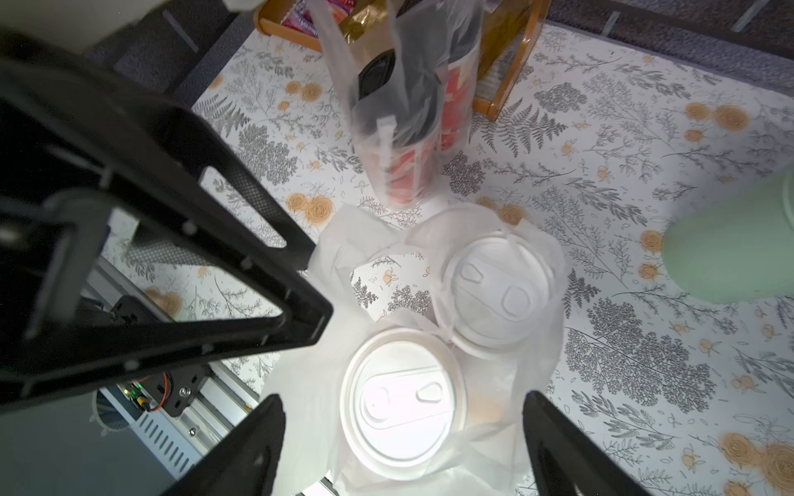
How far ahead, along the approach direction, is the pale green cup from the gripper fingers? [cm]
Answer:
19.1cm
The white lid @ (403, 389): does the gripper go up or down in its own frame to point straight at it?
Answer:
down
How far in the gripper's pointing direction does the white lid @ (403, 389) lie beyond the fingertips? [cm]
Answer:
6.6cm
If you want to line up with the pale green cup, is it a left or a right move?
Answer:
right
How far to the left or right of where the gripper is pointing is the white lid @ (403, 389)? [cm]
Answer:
0.1cm right
